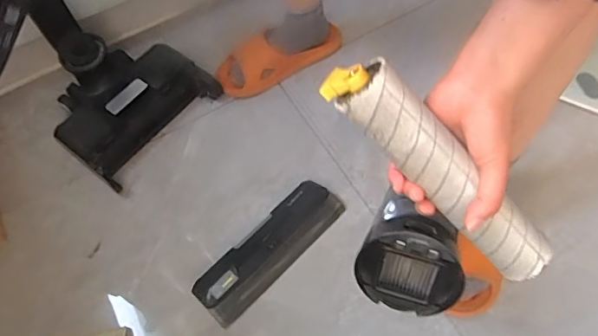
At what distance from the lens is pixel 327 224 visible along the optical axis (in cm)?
77.6

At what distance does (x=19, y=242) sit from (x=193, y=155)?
305mm

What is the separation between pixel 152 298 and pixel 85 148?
267mm

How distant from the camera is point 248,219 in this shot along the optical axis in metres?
0.786

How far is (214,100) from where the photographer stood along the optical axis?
35.41 inches

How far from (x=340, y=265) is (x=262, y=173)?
0.202 meters

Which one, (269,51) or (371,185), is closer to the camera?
(371,185)

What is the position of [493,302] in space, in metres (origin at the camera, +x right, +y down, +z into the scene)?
(0.273, 0.189, 0.700)

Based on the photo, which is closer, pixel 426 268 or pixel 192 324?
pixel 426 268

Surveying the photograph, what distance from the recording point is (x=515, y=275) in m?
0.425

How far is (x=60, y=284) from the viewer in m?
0.754

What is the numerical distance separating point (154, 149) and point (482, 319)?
59.2 centimetres

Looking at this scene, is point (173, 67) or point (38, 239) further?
point (173, 67)

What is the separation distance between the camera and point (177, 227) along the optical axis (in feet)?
2.568

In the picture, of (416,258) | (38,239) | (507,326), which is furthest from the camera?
(38,239)

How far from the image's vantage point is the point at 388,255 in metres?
0.434

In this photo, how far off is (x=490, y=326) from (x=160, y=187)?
21.37 inches

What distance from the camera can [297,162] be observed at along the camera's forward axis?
84.2 cm

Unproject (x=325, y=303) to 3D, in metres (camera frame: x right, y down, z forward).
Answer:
(0.039, 0.198, 0.727)

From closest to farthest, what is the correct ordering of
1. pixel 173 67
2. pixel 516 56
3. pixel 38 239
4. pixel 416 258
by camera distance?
1. pixel 516 56
2. pixel 416 258
3. pixel 38 239
4. pixel 173 67

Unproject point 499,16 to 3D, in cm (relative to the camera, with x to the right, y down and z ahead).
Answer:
(14.5, -10.9, 36.0)

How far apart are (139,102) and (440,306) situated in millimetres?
611

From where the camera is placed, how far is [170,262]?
758mm
